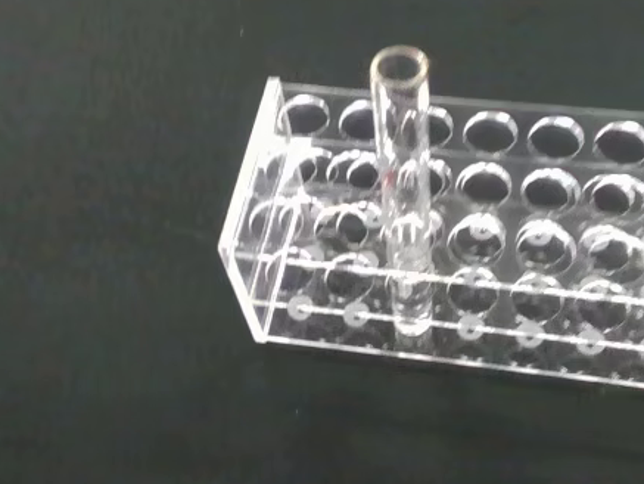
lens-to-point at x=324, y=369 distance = 368 millimetres
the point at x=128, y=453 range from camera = 358 millimetres
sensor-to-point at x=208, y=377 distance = 371 millimetres
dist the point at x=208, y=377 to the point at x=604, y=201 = 179 millimetres
